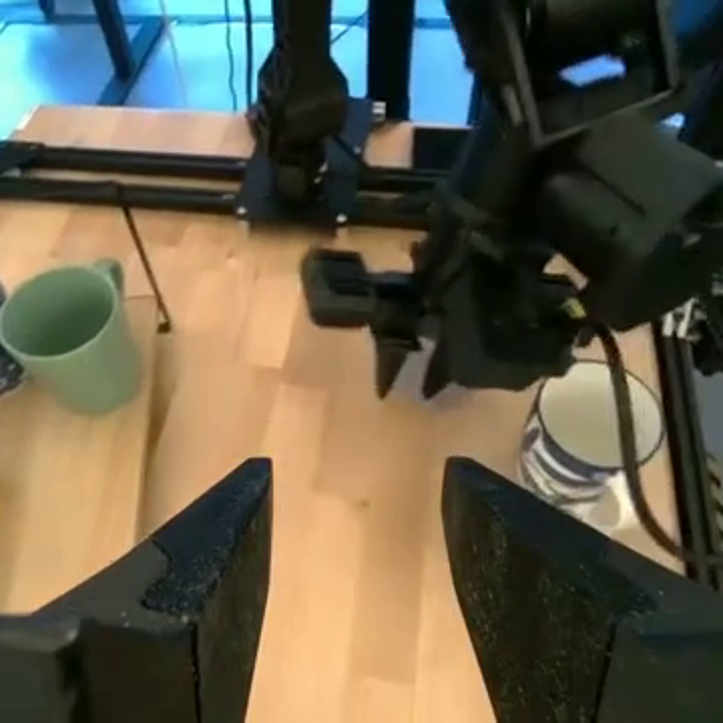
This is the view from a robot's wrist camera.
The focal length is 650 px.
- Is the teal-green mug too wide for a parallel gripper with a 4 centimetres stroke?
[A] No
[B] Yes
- B
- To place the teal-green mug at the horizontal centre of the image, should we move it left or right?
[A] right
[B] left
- A
